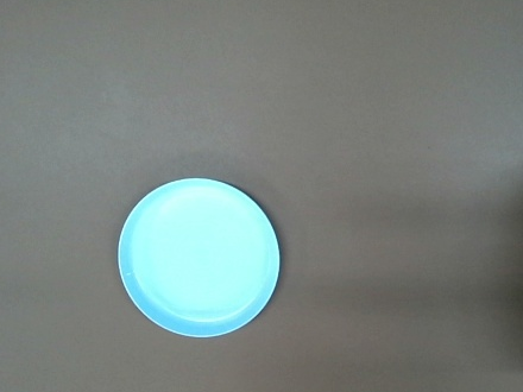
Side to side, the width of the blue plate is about 187 millimeters.
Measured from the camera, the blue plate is 543 millimeters away.
